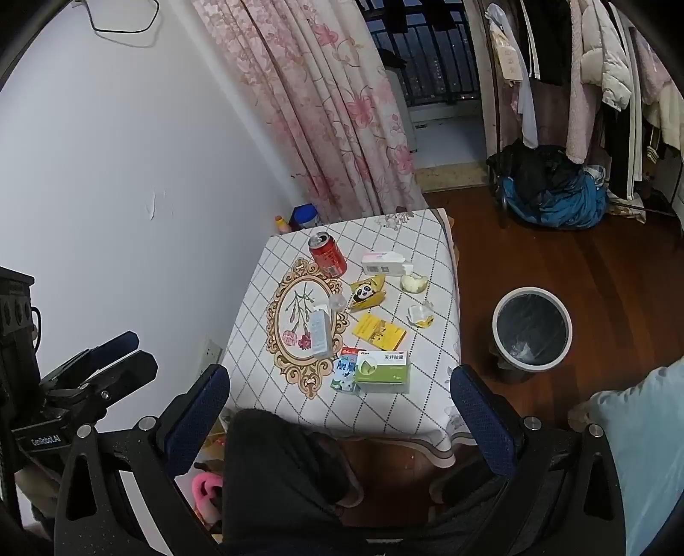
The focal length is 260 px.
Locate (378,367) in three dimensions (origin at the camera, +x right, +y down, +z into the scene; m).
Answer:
(0.063, 0.124, 0.412)

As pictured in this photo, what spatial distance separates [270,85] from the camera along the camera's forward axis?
0.80m

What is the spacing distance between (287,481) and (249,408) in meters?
0.22

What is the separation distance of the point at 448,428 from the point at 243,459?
0.35 metres

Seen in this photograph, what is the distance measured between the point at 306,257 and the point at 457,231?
80.0 centimetres

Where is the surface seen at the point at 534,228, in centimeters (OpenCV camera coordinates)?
(93.6, -29.8, 99.5)

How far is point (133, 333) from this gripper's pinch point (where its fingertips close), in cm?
20.6

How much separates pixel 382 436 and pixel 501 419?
43.0 cm

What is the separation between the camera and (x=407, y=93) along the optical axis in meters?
2.01

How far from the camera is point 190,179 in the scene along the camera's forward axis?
845mm

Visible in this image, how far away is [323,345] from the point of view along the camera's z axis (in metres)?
0.52

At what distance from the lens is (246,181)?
1.17 meters

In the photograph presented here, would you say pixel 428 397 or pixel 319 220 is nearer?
pixel 428 397

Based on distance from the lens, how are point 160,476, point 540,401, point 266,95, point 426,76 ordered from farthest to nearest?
point 426,76 → point 266,95 → point 540,401 → point 160,476

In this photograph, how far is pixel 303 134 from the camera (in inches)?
39.35

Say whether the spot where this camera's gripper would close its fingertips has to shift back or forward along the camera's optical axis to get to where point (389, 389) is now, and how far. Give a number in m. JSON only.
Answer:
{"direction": "forward", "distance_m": 0.298}

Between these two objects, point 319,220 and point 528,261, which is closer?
point 528,261

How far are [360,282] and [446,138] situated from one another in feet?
6.10

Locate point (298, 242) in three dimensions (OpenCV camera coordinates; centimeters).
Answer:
(-12.7, -14.8, 80.3)

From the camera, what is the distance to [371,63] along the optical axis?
0.77m

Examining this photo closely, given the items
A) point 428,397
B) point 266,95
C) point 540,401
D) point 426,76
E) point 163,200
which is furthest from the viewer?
point 426,76

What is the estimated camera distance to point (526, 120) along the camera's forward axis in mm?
715

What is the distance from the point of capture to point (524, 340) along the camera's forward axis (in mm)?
702

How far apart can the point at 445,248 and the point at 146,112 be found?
1100 mm

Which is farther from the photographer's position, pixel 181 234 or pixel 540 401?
pixel 181 234

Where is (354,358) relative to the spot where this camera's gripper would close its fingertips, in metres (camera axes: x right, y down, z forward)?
(0.026, 0.091, 0.353)

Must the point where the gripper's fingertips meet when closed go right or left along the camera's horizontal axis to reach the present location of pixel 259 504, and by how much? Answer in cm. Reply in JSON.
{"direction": "left", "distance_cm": 12.7}
